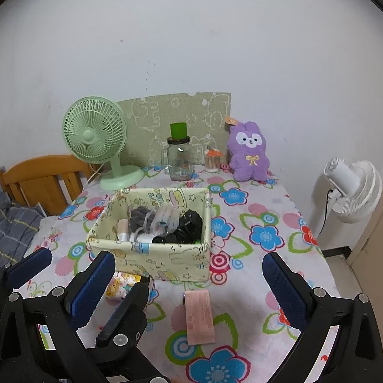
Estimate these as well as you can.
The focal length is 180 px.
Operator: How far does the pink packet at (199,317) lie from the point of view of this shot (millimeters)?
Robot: 220 mm
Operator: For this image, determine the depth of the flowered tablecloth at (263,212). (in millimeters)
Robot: 436 mm
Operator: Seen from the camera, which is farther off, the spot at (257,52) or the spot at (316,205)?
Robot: The spot at (316,205)
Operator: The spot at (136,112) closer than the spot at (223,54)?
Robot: No
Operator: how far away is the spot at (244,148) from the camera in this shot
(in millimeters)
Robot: 562 mm
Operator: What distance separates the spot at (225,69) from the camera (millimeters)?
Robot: 531 mm
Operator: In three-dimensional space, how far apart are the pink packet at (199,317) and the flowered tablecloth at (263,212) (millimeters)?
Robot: 306 mm
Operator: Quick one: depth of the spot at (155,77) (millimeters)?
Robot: 553 mm
